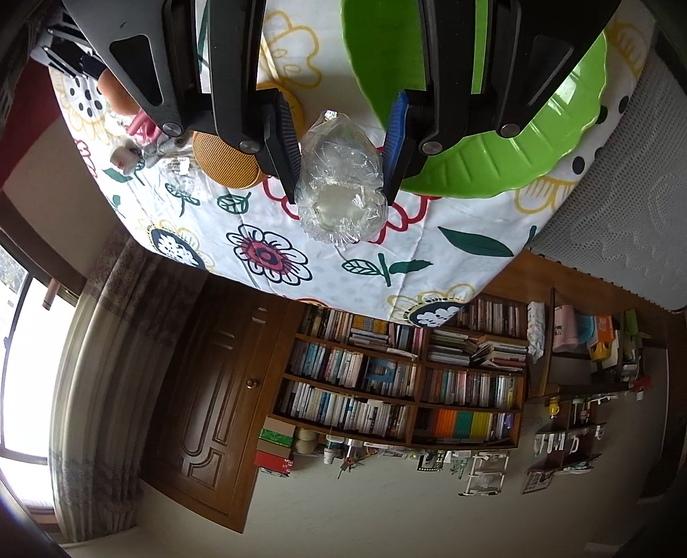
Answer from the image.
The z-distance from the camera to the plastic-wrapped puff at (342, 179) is four inches.
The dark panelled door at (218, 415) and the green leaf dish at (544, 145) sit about seventy-seven inches from each other.
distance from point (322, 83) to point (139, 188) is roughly fifteen inches
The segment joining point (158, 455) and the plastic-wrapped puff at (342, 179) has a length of eighty-nine inches.
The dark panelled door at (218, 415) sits fifty-six inches from the camera.
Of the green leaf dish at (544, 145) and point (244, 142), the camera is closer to point (244, 142).
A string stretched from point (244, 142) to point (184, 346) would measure seventy-eight inches.
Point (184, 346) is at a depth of sixty-three inches.
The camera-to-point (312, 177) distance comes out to four inches.
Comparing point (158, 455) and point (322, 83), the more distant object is point (158, 455).
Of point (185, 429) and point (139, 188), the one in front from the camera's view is point (139, 188).
